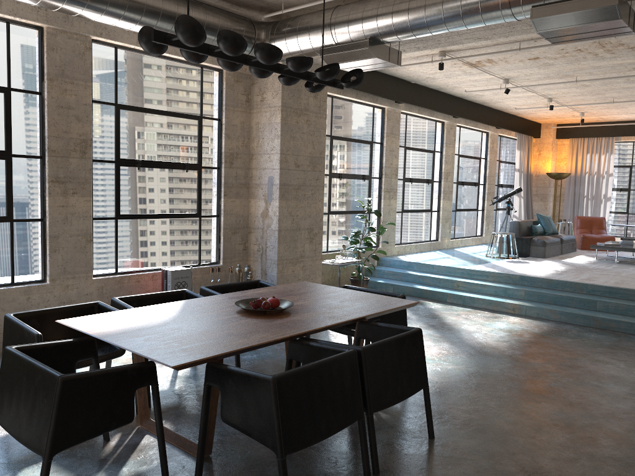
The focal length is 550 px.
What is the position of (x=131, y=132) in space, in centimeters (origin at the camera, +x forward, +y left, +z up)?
(621, 210, 119)

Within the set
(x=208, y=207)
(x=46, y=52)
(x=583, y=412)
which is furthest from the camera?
(x=208, y=207)

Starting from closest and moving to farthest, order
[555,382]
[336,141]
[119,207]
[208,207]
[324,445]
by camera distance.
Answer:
[324,445] < [555,382] < [119,207] < [208,207] < [336,141]

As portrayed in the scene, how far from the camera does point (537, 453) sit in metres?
3.56

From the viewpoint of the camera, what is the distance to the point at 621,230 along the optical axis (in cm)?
1458

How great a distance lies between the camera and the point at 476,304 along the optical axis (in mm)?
8051

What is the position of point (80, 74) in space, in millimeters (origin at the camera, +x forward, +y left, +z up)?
(5640, 2433, 1676)

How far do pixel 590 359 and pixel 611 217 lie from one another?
1053 cm

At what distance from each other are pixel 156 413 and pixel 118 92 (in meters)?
4.17

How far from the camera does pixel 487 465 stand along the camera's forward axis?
3385 millimetres

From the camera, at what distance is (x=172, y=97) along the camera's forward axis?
6.57 metres

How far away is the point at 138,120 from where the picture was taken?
6258 millimetres

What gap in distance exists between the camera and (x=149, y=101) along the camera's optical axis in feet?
20.8

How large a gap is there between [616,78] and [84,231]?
8.19 m

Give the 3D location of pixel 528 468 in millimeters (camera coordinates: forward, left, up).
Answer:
(3363, -1288, -1409)

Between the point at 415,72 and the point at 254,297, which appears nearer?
the point at 254,297

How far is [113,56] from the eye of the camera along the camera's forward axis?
5.97 metres

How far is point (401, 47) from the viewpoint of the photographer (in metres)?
6.35

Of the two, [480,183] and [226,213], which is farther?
[480,183]

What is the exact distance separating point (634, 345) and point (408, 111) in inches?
226

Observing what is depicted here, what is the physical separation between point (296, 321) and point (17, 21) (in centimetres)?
402

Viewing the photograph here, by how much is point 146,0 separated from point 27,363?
3.86m
